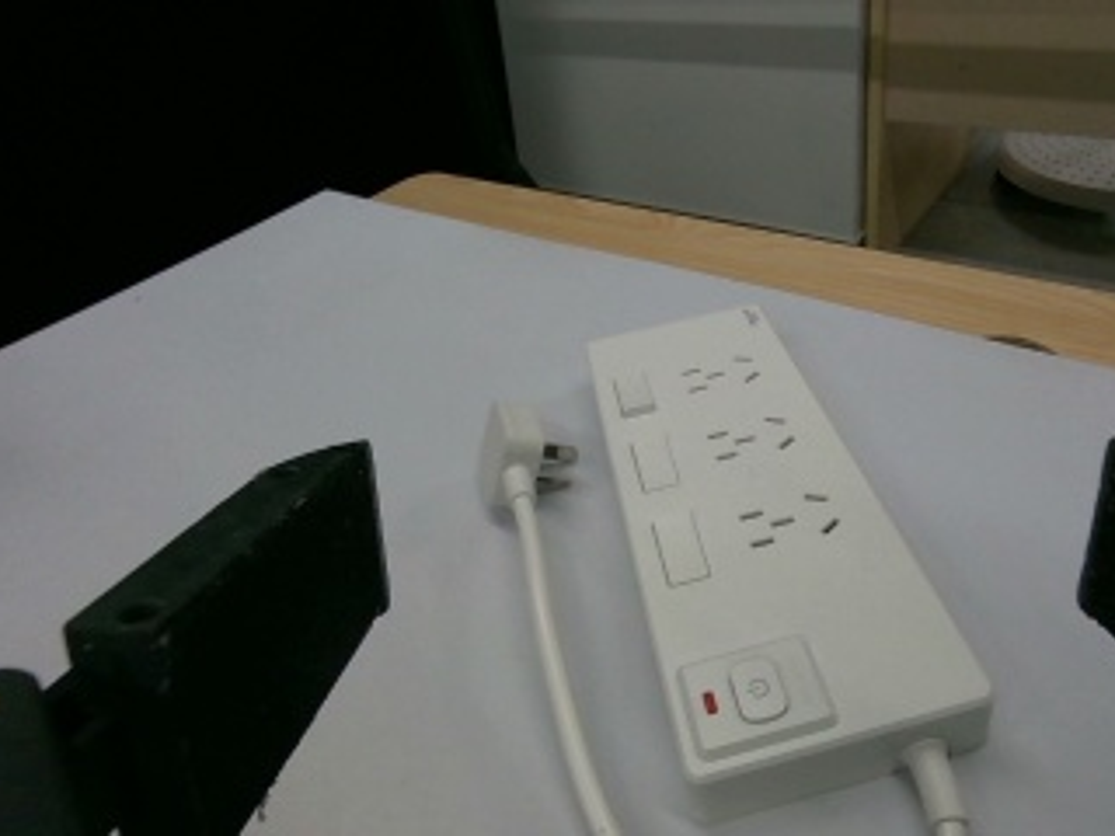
Q1. From the camera's point of view, is the plug seen at column 524, row 461 or the white plastic power strip farther away? Reply in plain English.
A1. The plug, it's more distant.

Q2. How broad is the white plastic power strip, in centimetres? Roughly is fine. Reply in plain English.
A2. 9cm

